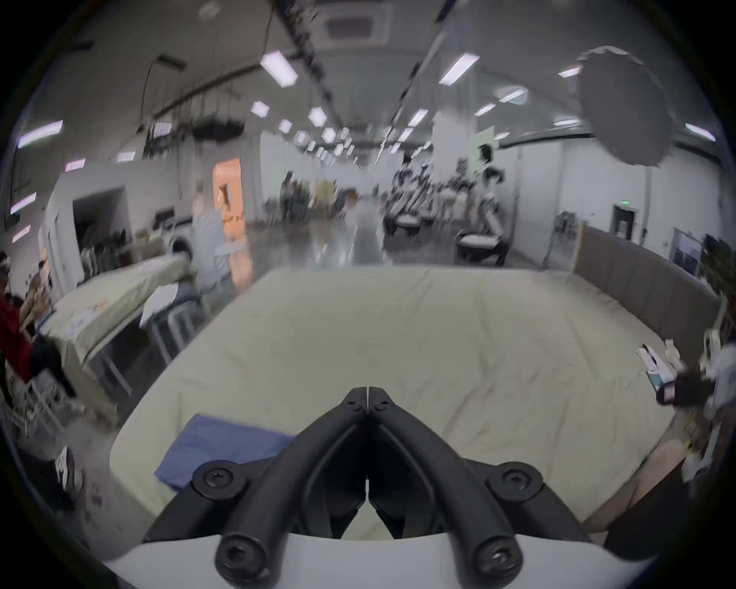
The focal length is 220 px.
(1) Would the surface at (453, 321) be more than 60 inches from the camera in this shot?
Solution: no
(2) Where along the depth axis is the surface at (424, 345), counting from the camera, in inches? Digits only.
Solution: 22.7
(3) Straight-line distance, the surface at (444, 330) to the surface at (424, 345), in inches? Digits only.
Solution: 4.1
